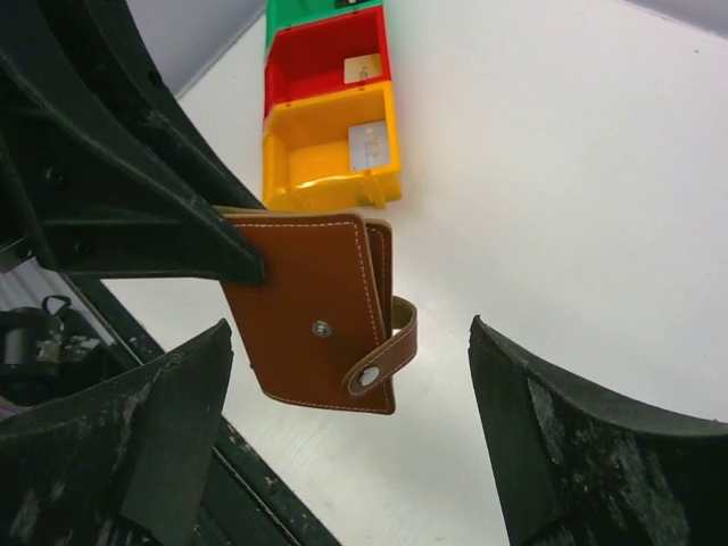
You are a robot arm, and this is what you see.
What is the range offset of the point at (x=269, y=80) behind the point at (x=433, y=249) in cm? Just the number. 8.2
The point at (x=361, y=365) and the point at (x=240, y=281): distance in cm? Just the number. 5.9
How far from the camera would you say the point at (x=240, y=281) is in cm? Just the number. 17.8
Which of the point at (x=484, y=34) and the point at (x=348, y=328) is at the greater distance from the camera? point at (x=484, y=34)
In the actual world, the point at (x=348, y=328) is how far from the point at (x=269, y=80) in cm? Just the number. 50.9
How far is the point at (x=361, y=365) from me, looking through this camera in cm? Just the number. 18.3
